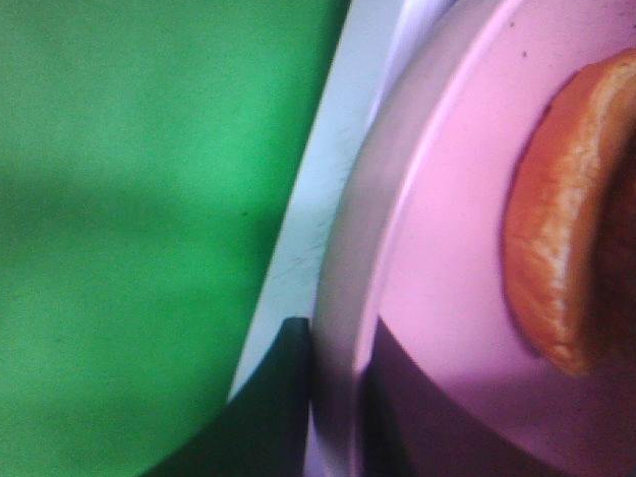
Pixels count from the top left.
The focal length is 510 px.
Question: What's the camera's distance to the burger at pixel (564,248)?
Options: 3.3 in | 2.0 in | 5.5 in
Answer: 5.5 in

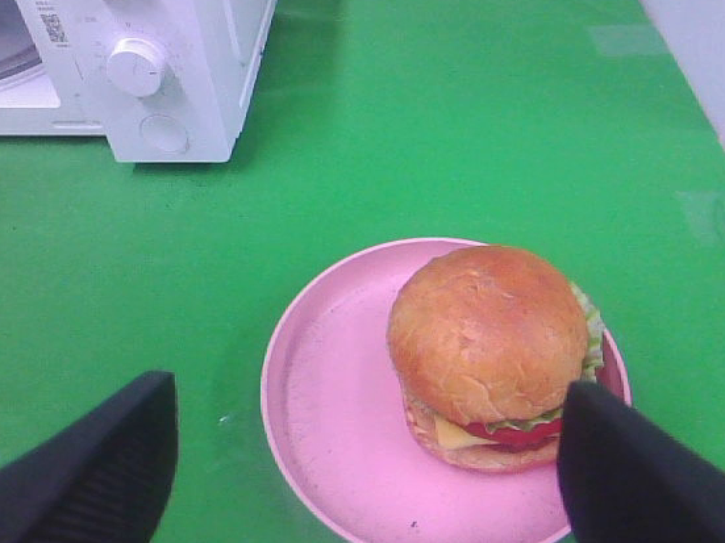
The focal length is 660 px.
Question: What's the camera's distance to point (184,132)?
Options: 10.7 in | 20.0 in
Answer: 20.0 in

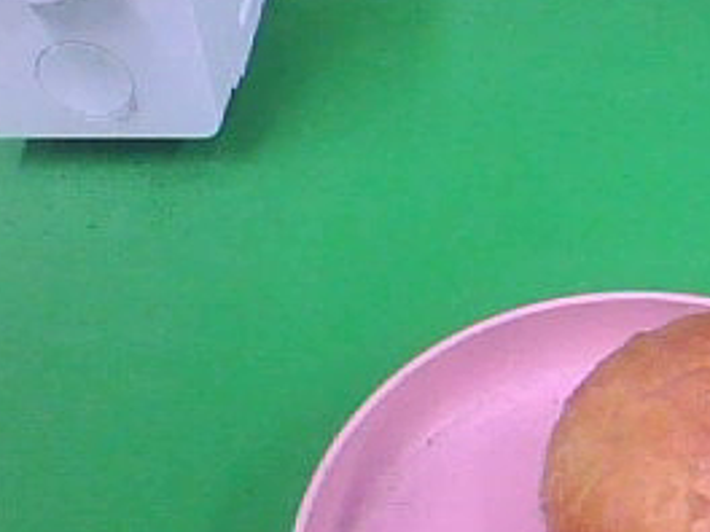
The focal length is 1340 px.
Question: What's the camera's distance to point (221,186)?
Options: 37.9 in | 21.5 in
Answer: 21.5 in

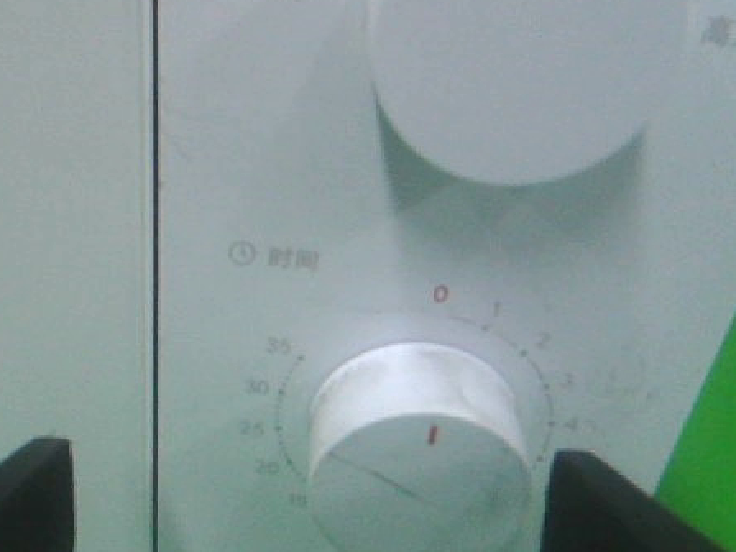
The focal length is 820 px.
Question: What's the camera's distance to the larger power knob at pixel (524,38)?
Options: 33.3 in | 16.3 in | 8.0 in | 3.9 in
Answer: 3.9 in

